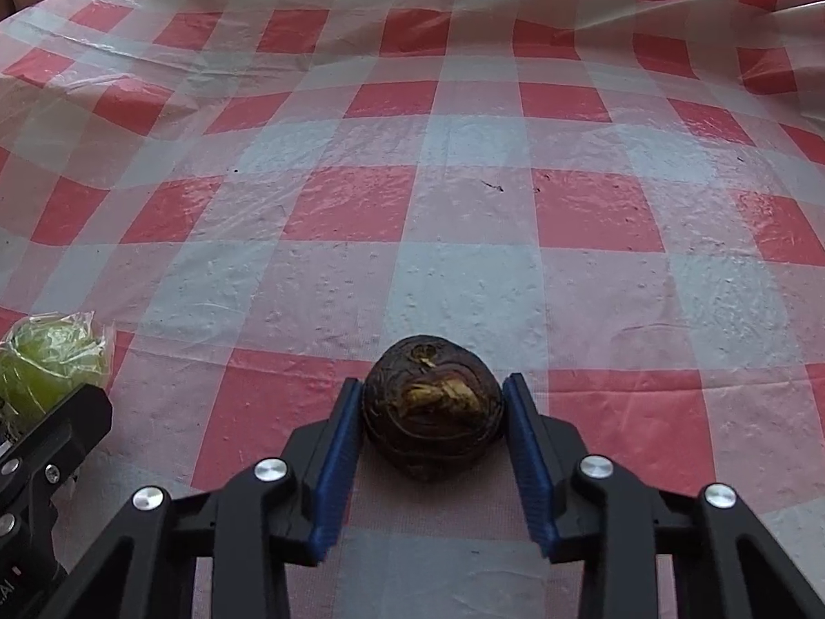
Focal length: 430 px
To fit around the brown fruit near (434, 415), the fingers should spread 3.9 centimeters.
